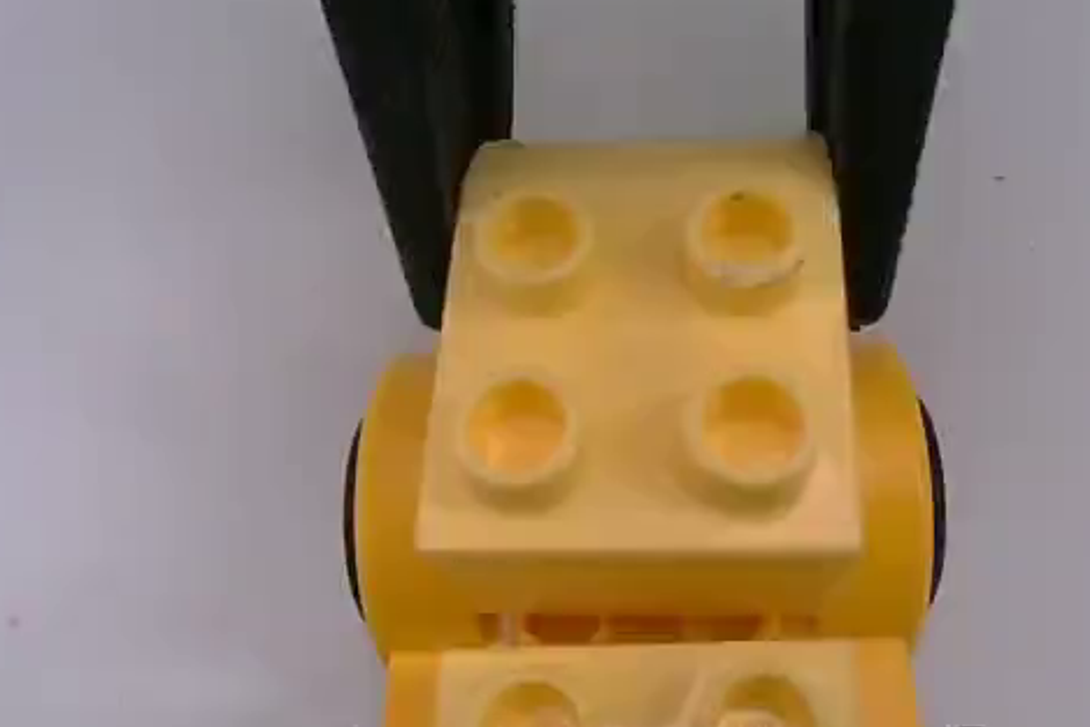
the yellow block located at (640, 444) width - 3.1 cm
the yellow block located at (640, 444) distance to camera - 6.6 cm
